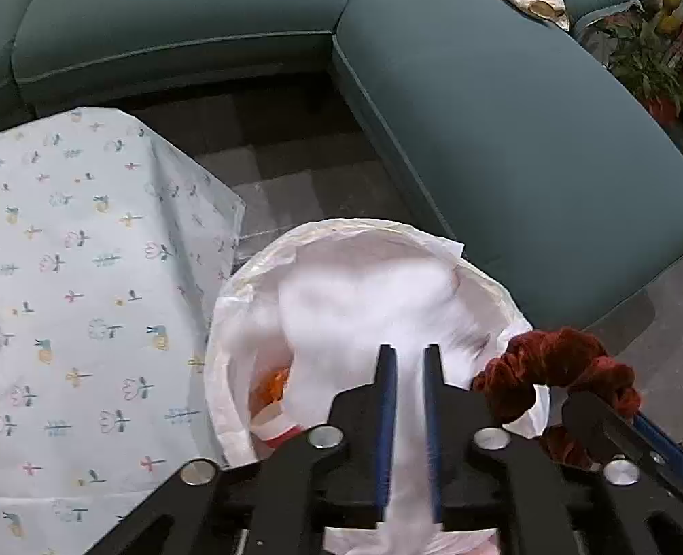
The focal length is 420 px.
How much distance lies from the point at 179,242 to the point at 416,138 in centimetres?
41.5

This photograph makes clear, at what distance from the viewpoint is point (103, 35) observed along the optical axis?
57.7cm

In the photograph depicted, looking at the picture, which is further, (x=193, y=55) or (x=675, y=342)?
(x=675, y=342)

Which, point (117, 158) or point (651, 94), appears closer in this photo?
point (117, 158)

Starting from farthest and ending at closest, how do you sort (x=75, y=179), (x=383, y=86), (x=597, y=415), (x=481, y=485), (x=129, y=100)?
(x=129, y=100), (x=383, y=86), (x=75, y=179), (x=597, y=415), (x=481, y=485)

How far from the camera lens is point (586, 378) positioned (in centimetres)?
13.7

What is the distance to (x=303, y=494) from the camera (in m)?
0.066

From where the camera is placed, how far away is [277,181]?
0.951 m

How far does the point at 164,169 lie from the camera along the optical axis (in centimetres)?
39.8

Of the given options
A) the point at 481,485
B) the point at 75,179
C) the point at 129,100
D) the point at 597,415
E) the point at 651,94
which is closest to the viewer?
the point at 481,485

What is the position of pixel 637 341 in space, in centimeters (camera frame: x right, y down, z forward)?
(82.4, 19.8, 96.1)

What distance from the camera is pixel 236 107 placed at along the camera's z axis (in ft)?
3.409

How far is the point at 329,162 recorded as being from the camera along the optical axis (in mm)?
1016

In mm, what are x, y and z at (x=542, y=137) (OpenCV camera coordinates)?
(321, -227, 592)

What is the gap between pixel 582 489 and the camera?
64 millimetres

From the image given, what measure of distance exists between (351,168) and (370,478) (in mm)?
1002

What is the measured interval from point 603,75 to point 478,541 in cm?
105.5

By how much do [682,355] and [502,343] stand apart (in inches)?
45.77

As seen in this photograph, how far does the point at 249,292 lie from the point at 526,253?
38.4cm

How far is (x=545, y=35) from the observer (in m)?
0.803

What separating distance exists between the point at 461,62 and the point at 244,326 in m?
0.616

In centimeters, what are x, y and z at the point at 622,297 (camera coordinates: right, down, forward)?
(44.2, 3.9, 55.8)

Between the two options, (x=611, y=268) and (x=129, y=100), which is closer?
(x=611, y=268)
